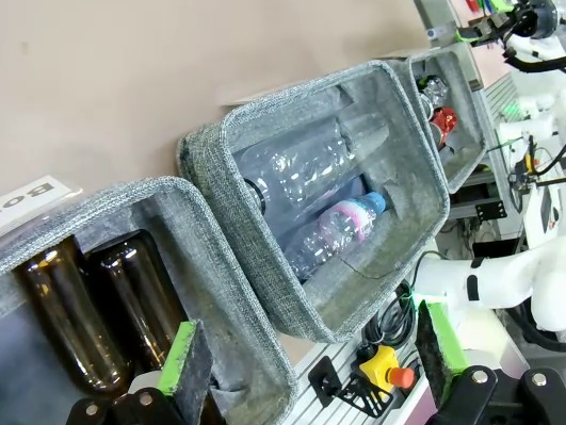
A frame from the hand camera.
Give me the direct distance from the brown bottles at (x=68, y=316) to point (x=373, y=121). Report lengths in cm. 43.2 cm or so.
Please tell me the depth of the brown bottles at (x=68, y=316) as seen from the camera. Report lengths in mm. Estimated at 224 mm.
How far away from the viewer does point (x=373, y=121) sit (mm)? Somewhere near 506 mm.
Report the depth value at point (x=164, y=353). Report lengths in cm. The depth is 27.3 cm.
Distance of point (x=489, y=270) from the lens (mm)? Estimated at 724 mm.
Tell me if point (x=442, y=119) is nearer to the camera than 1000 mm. Yes
